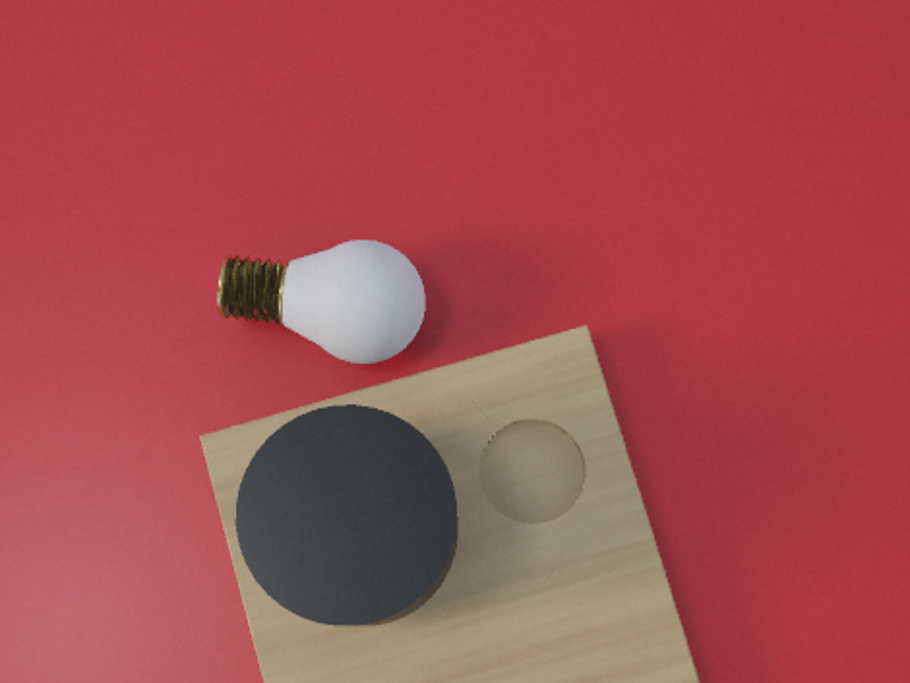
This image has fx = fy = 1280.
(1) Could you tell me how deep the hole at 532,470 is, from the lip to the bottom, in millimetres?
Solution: 4 millimetres
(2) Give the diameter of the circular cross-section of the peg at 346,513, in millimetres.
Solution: 47 millimetres
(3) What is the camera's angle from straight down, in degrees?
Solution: 13 degrees
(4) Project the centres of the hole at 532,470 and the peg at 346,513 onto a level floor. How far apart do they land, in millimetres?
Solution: 45 millimetres
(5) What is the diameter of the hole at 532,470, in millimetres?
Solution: 27 millimetres
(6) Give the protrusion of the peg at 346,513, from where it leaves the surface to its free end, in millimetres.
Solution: 50 millimetres
